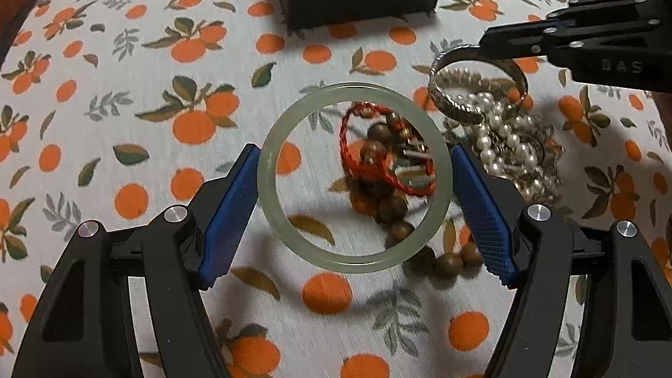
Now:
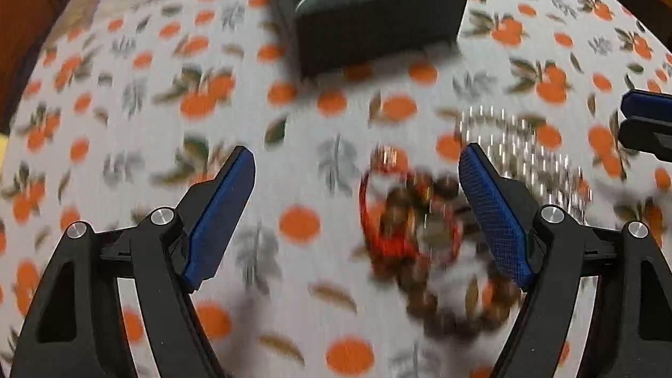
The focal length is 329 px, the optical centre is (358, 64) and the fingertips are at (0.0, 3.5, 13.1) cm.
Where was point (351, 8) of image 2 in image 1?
out of view
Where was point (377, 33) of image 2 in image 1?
out of view
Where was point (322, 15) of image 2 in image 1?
out of view
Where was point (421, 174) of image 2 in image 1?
[400, 117]
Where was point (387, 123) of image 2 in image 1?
[368, 74]
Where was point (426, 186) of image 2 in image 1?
[404, 127]
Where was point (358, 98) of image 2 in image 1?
[342, 52]
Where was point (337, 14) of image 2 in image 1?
out of view
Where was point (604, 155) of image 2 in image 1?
[574, 122]
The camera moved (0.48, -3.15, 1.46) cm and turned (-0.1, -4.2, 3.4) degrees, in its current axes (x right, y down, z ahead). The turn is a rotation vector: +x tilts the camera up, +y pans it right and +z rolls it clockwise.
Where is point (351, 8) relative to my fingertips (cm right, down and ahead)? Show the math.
Match in image 1: out of view, so can't triangulate
Depth ~ 19.6 cm
Right of the camera = (x - centre x) * depth / focal length = (351 - 358) * 19.6 / 329 = -0.4 cm
Down from the camera = (y - centre y) * depth / focal length = (8 - 64) * 19.6 / 329 = -3.3 cm
From the fingertips = (right, down, depth) - fingertips = (-0.4, -3.3, 19.6) - (0.0, 3.5, 13.1) = (-0.4, -6.8, 6.5) cm
Between the fingers? no
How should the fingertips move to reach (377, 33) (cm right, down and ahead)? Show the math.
Match in image 1: out of view, so can't triangulate
Depth ~ 21.9 cm
Right of the camera = (x - centre x) * depth / focal length = (377 - 358) * 21.9 / 329 = 1.3 cm
Down from the camera = (y - centre y) * depth / focal length = (33 - 64) * 21.9 / 329 = -2.1 cm
From the fingertips = (right, down, depth) - fingertips = (1.3, -2.1, 21.9) - (0.0, 3.5, 13.1) = (1.3, -5.6, 8.8) cm
Between the fingers? no
